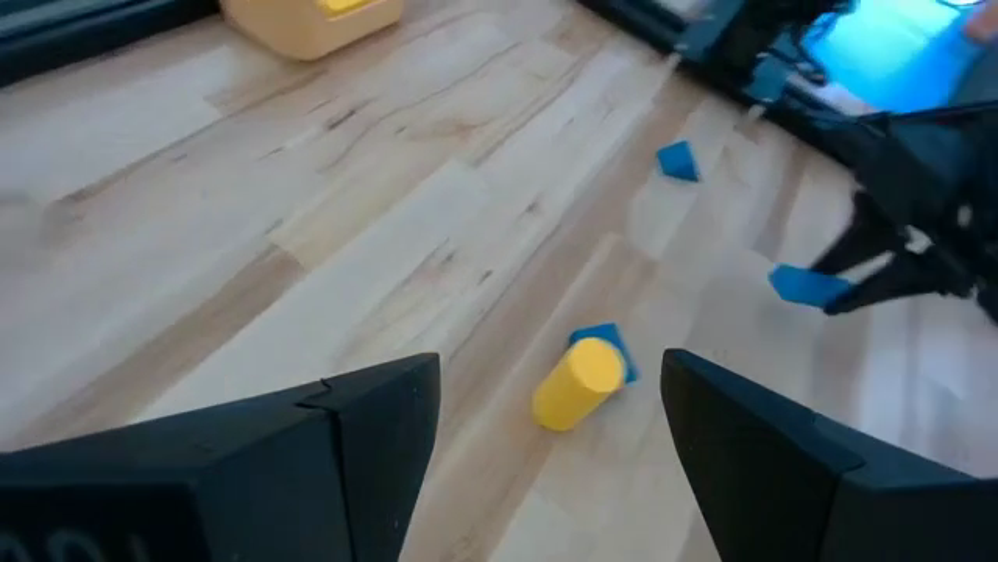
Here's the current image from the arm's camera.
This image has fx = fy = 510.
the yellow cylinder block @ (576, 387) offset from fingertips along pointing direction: 123 mm
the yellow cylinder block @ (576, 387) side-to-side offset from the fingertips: Right by 25 mm
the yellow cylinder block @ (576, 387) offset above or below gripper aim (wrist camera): Down by 78 mm
